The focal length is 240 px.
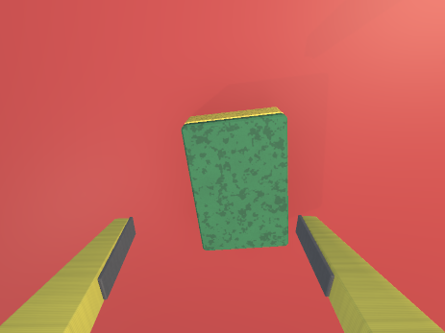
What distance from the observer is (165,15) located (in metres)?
0.13

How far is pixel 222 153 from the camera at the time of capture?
0.430 ft

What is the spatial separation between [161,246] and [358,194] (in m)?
0.15

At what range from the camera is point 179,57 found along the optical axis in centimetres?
13.5

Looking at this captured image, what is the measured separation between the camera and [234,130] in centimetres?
12.6

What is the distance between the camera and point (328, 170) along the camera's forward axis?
0.16 meters

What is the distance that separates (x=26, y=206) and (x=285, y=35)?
0.22m

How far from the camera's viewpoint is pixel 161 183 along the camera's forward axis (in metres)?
0.17

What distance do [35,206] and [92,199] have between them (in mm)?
47

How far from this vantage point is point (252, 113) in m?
0.13

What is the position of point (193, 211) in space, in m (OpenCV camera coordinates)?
(-0.022, 0.034, 0.177)

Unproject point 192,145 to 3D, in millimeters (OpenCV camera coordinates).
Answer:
(-17, -12, 129)

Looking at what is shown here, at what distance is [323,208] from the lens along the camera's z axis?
17.3 cm

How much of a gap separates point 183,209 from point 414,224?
0.553 ft

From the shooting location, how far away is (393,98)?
0.465ft

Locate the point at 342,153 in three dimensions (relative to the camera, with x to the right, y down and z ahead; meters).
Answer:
(0.078, -0.008, 0.156)
